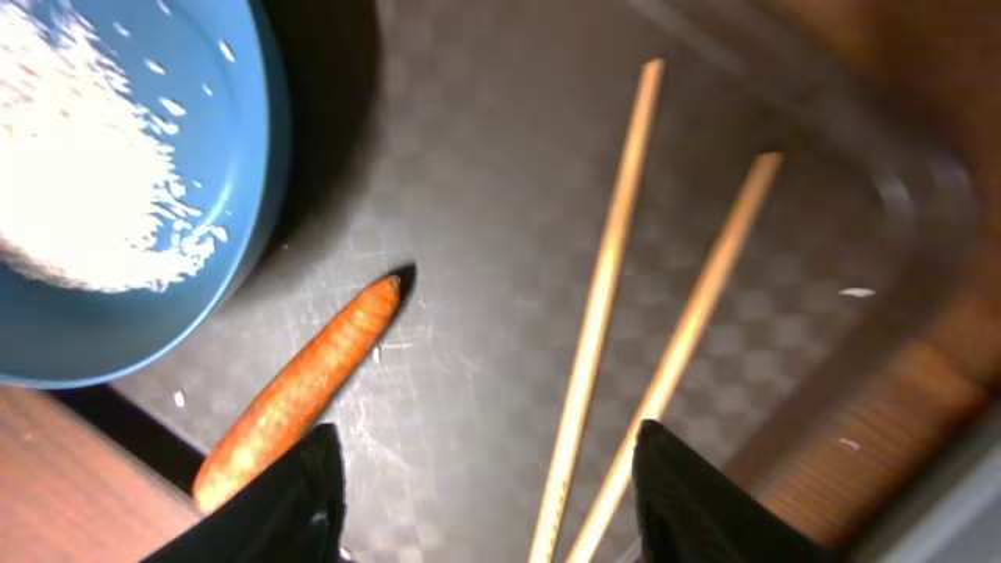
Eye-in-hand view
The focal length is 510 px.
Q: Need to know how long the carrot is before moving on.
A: 13.0 cm.
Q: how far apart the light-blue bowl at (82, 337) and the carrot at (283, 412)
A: 9.8 cm.
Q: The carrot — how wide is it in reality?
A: 2.4 cm.
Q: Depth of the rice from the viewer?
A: 22.3 cm.
